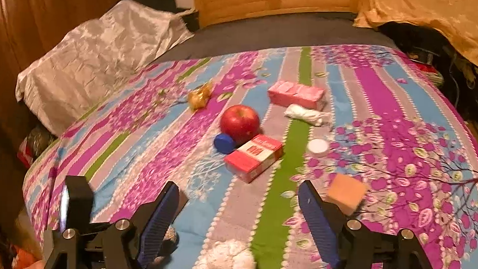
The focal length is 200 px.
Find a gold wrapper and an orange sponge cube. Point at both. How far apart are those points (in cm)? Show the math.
Gold wrapper: pixel (199, 97), depth ≈ 53.3 cm
Orange sponge cube: pixel (346, 193), depth ≈ 21.6 cm
Offset in the image plane ≈ 28.8 cm
Depth offset = 53.3 - 21.6 = 31.7 cm
Total distance = √(offset in the image plane² + depth offset²) = √(28.8² + 31.7²) = 42.8 cm
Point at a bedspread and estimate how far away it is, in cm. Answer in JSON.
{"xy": [387, 104], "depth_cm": 36.5}
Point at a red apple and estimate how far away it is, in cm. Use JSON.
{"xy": [240, 122], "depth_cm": 36.7}
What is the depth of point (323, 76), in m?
0.538
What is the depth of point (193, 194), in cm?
30.9
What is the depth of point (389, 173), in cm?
24.1
